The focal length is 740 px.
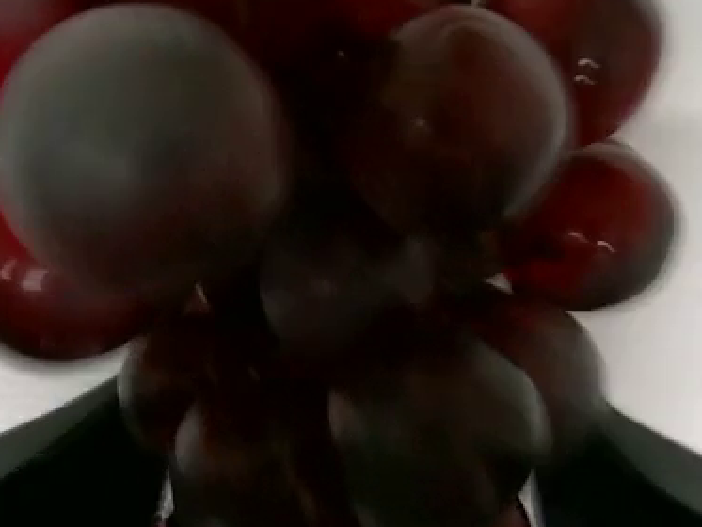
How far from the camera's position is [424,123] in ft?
0.230

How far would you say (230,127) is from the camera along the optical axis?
6.5 cm

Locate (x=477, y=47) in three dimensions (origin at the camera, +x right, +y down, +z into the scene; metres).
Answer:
(0.012, -0.021, 0.070)

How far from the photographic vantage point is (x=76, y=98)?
0.062 metres

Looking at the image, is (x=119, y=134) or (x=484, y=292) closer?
(x=119, y=134)

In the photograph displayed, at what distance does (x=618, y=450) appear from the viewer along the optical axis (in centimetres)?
9.4

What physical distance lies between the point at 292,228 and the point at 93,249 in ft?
0.075

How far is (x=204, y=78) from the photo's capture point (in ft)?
0.210

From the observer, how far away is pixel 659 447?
94 mm

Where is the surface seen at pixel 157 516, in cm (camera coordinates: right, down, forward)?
(-3.6, 4.7, 13.8)

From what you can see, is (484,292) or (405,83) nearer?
(405,83)

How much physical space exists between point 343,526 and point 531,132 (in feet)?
0.174

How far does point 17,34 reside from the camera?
69 millimetres

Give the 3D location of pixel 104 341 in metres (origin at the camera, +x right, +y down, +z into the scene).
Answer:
(-0.029, 0.009, 0.087)

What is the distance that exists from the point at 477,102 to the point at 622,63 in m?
0.025

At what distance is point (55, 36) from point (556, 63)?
0.168 ft

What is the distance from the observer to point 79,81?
6.2 centimetres

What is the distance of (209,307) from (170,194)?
0.032m

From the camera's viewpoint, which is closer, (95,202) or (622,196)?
(95,202)

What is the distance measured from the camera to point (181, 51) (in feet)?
0.211
